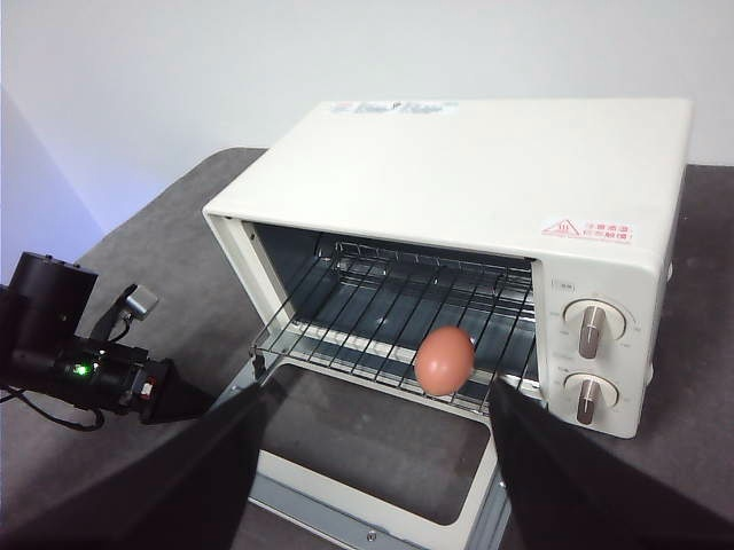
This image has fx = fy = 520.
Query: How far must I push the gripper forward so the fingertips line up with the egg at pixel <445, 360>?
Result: The egg at pixel <445, 360> is 0.238 m ahead.
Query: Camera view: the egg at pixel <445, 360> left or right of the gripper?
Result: Right.
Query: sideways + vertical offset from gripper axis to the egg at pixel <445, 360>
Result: It's 0.052 m right and 0.132 m down.
